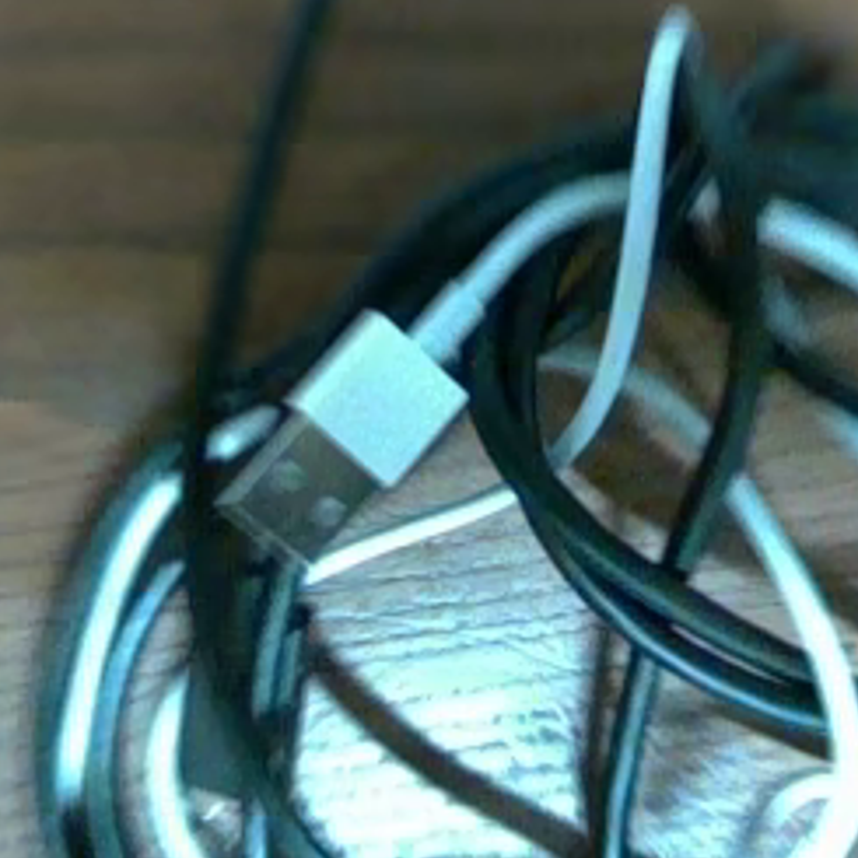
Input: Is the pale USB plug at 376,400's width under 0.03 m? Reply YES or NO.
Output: YES
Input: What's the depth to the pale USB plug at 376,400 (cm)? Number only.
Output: 12.9
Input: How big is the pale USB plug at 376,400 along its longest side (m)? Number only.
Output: 0.029
